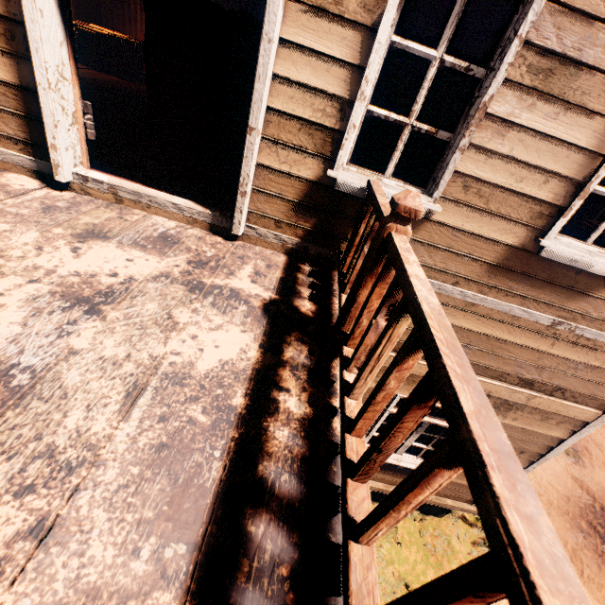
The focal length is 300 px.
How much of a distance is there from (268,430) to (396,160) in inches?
91.9

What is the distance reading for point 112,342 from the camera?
1666 millimetres

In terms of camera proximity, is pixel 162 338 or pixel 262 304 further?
pixel 262 304

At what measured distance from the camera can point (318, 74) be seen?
2.24 m

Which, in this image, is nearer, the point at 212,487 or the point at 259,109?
the point at 212,487

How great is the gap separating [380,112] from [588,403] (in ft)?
14.6

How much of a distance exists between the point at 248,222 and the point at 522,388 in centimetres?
395

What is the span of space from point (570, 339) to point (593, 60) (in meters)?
2.64

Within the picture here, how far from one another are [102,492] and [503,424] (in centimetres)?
490

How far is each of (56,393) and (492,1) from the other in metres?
10.6

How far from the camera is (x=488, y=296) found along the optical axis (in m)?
3.16

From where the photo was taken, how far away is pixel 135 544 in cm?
104

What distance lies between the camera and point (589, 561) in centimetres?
650

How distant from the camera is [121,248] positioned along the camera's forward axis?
238 cm

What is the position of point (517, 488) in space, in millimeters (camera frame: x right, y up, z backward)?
(397, -343, -559)

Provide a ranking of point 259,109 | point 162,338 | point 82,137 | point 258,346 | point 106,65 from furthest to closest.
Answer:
1. point 106,65
2. point 82,137
3. point 259,109
4. point 258,346
5. point 162,338

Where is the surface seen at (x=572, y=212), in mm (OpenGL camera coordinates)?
(2307, 772, -2586)

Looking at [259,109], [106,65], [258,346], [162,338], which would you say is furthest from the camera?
[106,65]

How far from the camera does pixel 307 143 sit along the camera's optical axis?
2.50 meters

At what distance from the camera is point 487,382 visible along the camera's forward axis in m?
3.84

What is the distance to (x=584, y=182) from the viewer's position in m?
2.48

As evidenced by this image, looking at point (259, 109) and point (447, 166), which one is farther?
point (447, 166)

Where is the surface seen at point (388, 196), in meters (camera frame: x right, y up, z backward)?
(0.75, 0.92, -2.63)
